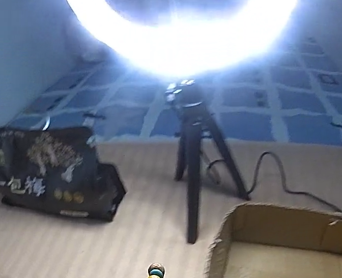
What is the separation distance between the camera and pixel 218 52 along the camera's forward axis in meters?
0.311

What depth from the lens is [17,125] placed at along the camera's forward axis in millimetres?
811

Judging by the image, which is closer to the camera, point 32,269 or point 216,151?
point 32,269

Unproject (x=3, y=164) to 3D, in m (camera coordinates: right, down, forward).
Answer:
(-0.271, 0.031, 0.456)

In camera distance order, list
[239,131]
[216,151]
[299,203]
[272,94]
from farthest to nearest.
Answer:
[272,94], [239,131], [216,151], [299,203]

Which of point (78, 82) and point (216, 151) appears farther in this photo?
point (78, 82)

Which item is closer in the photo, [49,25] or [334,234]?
[334,234]

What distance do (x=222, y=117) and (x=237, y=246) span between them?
378 millimetres

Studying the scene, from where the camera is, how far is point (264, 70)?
3.111ft

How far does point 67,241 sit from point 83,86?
66.9 cm

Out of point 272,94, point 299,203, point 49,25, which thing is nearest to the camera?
point 299,203

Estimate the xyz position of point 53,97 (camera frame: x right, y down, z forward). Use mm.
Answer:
(-368, -142, 946)

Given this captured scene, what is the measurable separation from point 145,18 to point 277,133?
40.4 cm

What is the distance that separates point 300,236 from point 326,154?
0.800ft

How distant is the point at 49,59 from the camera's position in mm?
1070

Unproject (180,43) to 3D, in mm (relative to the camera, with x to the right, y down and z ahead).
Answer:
(11, -102, 324)

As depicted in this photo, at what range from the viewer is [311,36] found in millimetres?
1350

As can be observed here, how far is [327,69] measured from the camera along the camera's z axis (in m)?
0.960

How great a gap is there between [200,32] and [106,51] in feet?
2.979

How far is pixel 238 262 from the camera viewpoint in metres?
0.347

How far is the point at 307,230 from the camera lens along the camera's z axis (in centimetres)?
34.4

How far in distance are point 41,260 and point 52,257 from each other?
18 millimetres

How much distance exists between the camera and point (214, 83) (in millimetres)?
877
